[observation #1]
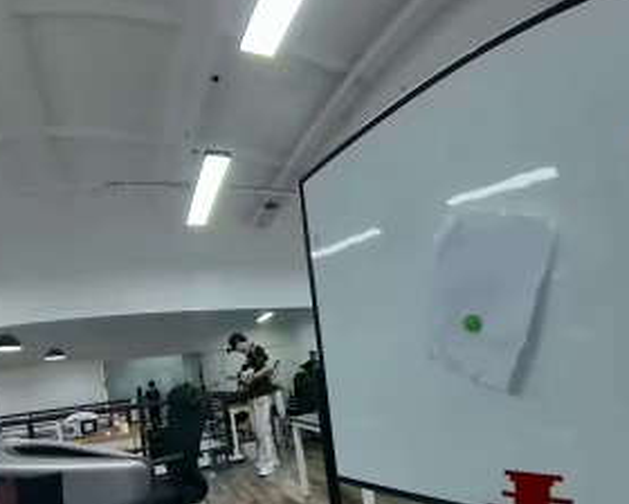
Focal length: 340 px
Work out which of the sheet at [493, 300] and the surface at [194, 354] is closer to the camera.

sheet at [493, 300]

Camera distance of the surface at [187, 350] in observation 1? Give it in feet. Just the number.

16.3

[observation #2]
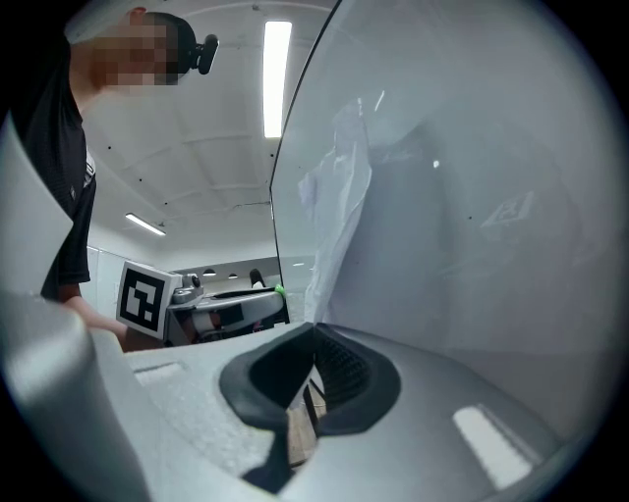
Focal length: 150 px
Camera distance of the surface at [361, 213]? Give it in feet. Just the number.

0.5

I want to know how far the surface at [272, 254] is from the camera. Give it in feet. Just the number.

14.2

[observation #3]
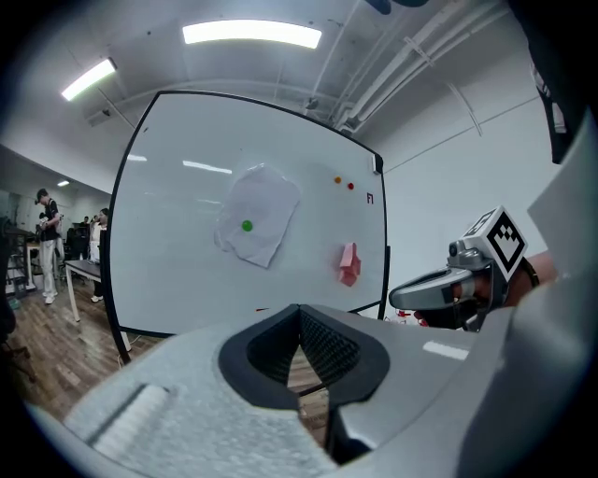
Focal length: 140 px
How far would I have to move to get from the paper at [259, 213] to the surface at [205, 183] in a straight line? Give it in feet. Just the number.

0.6

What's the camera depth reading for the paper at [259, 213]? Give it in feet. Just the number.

1.4

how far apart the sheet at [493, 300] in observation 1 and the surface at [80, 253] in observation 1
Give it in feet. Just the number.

15.5

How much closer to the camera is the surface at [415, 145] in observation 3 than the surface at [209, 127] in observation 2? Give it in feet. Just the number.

1.7

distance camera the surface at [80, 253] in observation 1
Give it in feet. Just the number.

13.1

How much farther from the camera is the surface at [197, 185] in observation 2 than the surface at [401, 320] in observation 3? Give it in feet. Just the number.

5.8

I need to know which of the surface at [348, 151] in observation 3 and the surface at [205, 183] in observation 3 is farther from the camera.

surface at [348, 151] in observation 3

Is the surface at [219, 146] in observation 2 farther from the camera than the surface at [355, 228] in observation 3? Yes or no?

yes

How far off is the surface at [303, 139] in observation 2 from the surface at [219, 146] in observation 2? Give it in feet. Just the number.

9.8

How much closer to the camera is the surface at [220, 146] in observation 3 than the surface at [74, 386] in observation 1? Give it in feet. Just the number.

13.4

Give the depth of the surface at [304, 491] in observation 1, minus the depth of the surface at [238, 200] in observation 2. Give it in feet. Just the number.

-4.2

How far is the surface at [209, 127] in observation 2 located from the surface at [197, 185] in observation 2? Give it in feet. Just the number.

5.2

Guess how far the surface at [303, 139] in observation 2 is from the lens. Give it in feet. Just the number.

1.0

